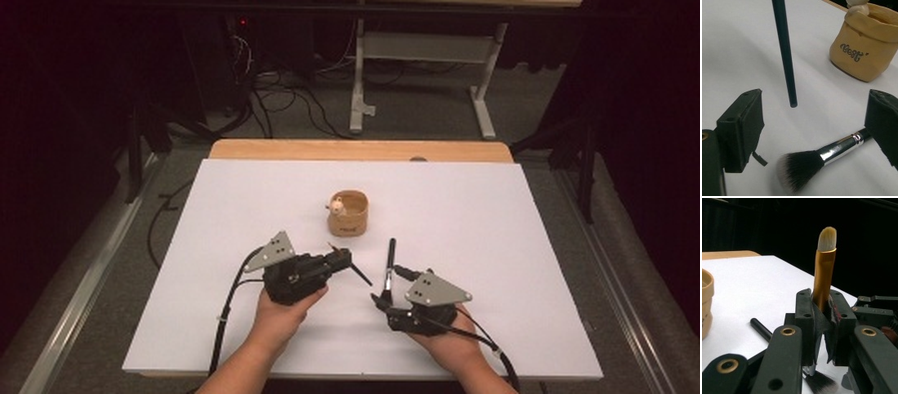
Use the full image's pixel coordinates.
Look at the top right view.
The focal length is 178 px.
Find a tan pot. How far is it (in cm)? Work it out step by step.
Pixel: (868, 40)
Opposite edges: (840, 30), (895, 52)
Apparent size = √((895 - 840)² + (52 - 30)²) = 59 px
Real size ≈ 7.3 cm
Distance from the camera = focal length × real size / apparent size = 178 × 7.3 / 59 = 22.0 cm
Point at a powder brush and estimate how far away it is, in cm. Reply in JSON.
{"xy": [819, 157], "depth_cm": 13.3}
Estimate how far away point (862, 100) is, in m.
0.21
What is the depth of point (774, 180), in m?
0.13
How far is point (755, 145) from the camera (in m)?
0.09
